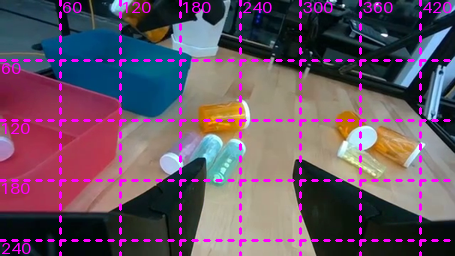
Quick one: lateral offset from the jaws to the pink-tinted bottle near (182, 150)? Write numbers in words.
Seven centimetres left
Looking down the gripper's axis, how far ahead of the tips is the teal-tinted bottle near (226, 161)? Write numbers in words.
Fifteen centimetres
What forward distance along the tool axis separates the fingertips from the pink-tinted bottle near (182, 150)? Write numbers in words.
Fifteen centimetres
